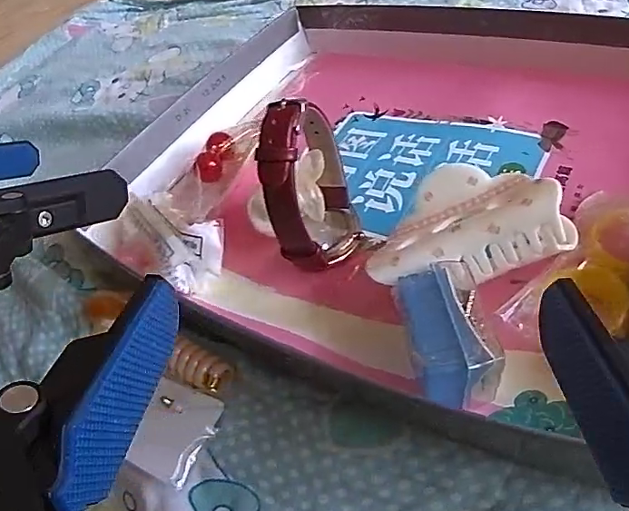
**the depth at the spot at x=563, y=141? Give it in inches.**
9.8 in.

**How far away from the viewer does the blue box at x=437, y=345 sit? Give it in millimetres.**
167 mm.

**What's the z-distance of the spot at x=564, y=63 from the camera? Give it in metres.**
0.278 m.

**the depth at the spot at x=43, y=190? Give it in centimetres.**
17.1 cm.

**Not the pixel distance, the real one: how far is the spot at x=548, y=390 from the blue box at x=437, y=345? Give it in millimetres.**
46 mm.

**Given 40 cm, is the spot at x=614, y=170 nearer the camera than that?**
Yes.

